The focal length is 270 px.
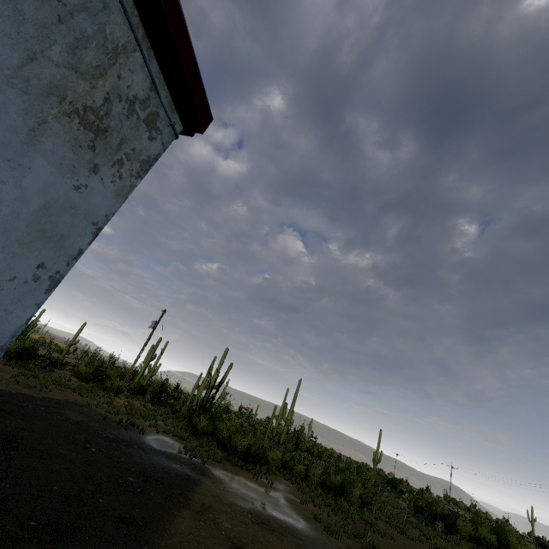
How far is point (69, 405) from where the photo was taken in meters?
14.1

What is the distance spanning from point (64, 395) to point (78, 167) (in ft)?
66.0

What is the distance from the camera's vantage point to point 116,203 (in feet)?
5.16

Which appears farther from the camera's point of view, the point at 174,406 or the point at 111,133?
the point at 174,406

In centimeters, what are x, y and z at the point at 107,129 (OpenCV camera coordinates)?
(-85, -74, 140)

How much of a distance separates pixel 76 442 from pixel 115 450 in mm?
1406

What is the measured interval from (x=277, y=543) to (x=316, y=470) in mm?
15071

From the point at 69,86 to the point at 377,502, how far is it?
31.0m

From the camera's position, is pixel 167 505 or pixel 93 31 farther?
pixel 167 505

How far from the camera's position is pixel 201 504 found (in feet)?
27.2

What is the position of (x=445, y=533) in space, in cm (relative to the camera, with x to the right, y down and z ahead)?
(1289, 1954, 2067)

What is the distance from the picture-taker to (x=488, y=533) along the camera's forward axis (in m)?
21.0

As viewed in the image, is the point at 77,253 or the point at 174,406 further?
the point at 174,406

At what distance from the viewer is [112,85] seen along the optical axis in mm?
1366

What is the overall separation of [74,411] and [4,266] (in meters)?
16.2

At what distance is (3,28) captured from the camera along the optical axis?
945mm

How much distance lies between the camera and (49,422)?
9836 mm

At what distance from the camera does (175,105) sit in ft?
5.87

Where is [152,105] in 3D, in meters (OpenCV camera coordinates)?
(-0.72, -1.00, 1.62)

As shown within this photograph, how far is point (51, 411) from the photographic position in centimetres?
1130

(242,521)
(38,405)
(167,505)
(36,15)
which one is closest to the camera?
(36,15)

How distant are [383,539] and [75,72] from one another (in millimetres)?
18709

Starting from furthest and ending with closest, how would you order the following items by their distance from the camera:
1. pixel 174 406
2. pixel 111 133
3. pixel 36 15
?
pixel 174 406 → pixel 111 133 → pixel 36 15
